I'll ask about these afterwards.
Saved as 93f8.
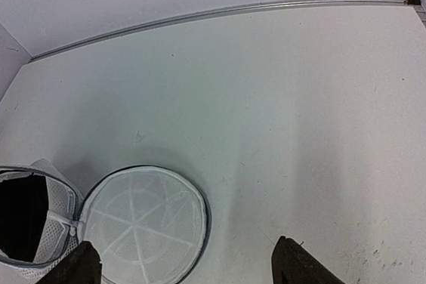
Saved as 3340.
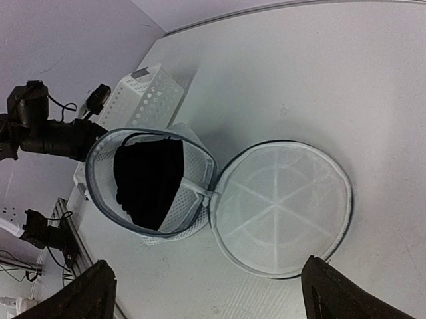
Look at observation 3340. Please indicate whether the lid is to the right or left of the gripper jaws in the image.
Right.
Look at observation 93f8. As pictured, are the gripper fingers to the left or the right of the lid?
Right.
